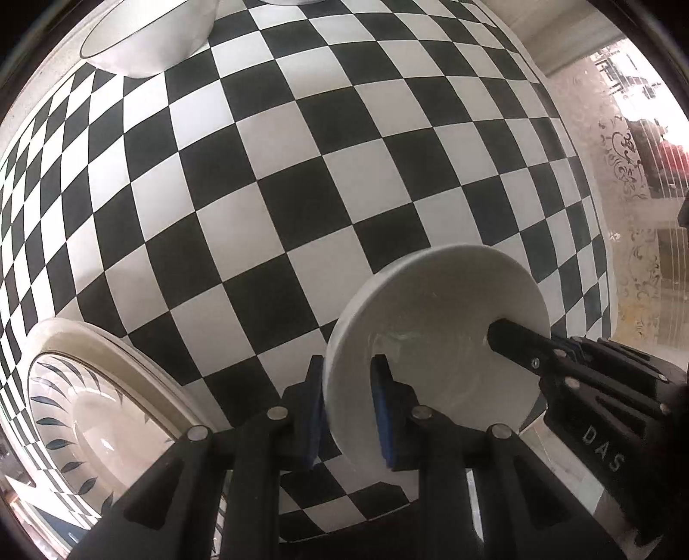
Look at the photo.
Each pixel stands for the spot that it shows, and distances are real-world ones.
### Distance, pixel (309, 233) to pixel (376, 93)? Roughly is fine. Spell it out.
twelve centimetres

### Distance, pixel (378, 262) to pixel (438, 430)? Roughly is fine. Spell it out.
eleven centimetres

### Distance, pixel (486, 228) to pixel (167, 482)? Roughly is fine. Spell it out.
twenty-three centimetres

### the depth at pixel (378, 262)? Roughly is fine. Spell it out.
sixteen centimetres

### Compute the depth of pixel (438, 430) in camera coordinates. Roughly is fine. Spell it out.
seven centimetres

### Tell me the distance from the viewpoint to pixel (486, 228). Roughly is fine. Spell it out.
seventeen centimetres

